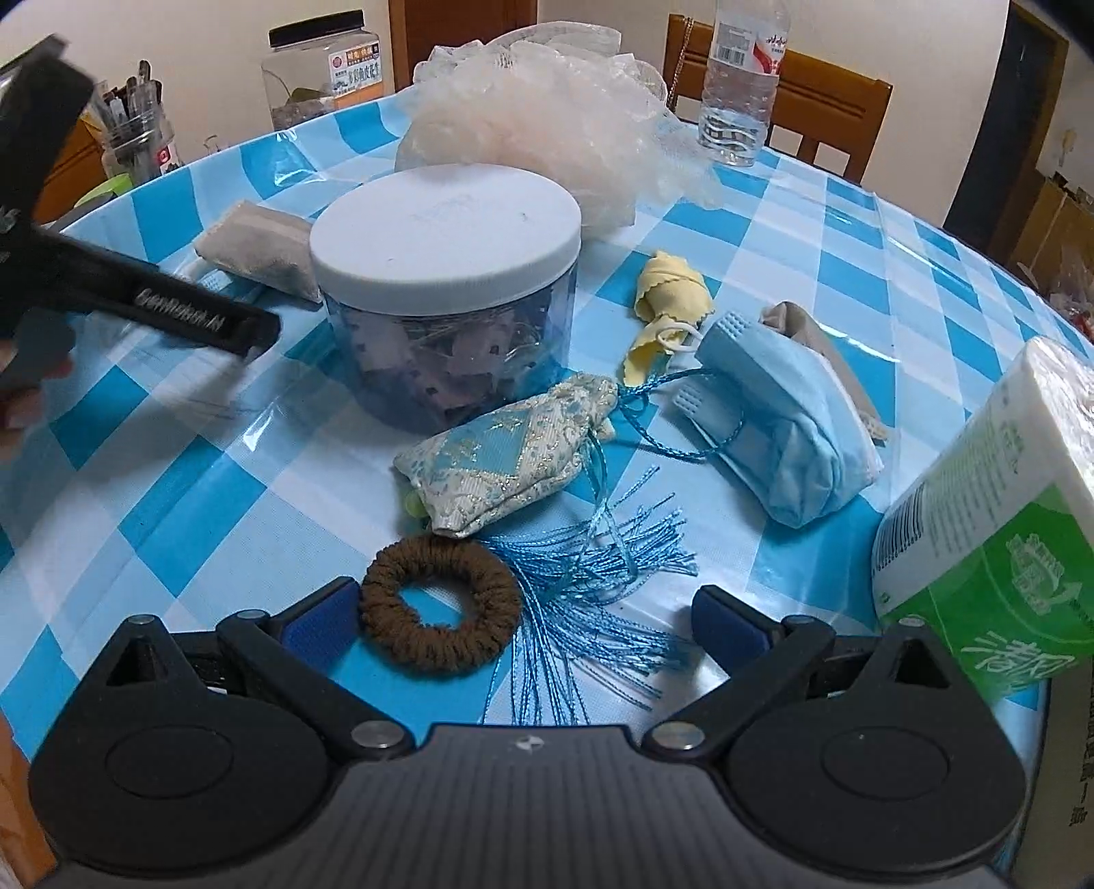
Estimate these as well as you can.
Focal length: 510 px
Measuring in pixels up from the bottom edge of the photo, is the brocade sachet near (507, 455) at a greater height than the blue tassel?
Yes
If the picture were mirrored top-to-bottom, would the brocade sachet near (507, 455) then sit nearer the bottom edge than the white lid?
No
